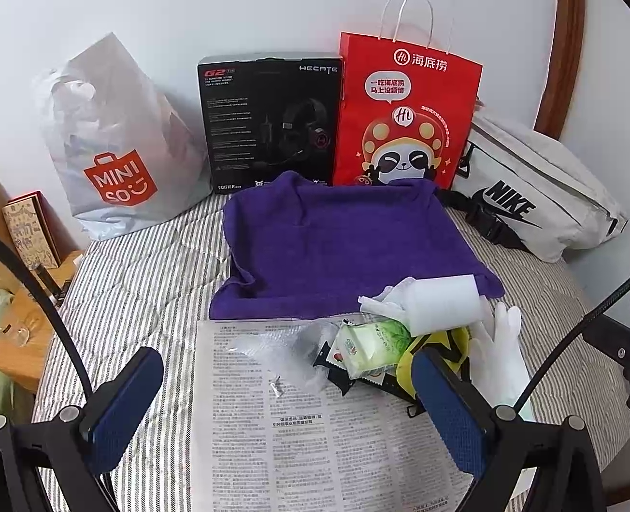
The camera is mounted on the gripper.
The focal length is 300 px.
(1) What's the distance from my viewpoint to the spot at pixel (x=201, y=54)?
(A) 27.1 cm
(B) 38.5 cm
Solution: (B)
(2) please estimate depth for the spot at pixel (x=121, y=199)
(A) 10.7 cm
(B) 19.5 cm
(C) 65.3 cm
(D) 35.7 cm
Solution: (D)
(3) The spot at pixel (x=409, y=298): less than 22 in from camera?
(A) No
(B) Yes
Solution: (B)
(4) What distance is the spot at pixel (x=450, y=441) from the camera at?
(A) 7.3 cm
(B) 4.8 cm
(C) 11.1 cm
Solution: (A)
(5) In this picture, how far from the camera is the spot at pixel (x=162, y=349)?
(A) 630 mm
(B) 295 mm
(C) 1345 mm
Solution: (B)
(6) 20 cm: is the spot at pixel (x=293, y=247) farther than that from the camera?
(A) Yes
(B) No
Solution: (A)
